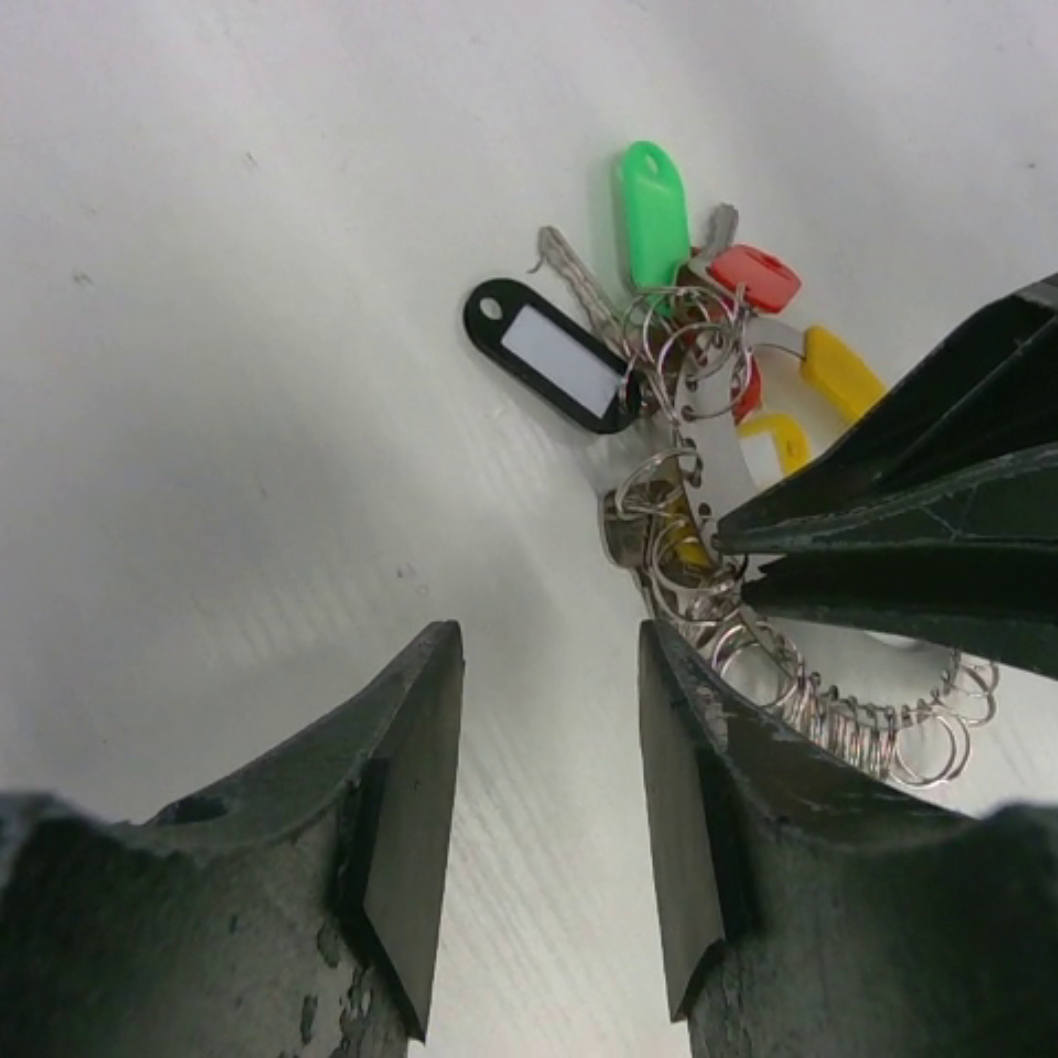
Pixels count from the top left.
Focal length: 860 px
Splitting the image down the middle and listing items per half, on which half's list, right or left, does the yellow segment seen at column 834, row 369 appear?

right

If this photo were flipped left to right, which half would the yellow segment appear in, right or left?

left

